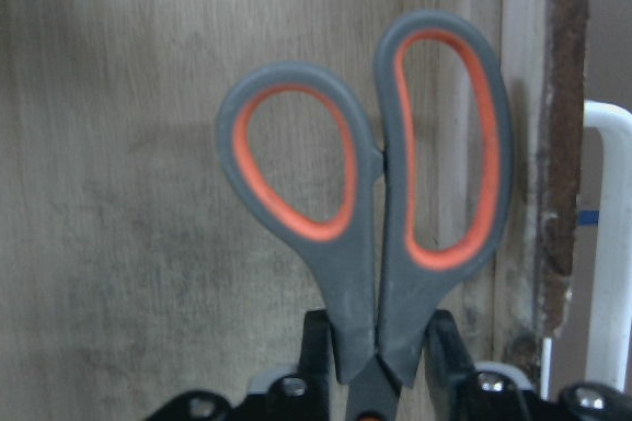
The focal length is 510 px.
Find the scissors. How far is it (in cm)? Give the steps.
Pixel: (377, 339)
Edge pixels: (300, 257), (510, 151)
Apparent span = √((510 - 300)² + (257 - 151)²) = 235 px
Real span ≈ 6.6 cm
Distance = focal length · real span / apparent span = 510 · 6.6 / 235 = 14.3 cm
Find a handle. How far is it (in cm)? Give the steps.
Pixel: (418, 273)
Edge pixels: (386, 197), (509, 195)
Apparent span = √((509 - 386)² + (197 - 195)²) = 123 px
Real span ≈ 3.5 cm
Distance = focal length · real span / apparent span = 510 · 3.5 / 123 = 14.5 cm
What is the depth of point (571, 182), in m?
0.13
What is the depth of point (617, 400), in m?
0.10
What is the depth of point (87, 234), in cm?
19.3
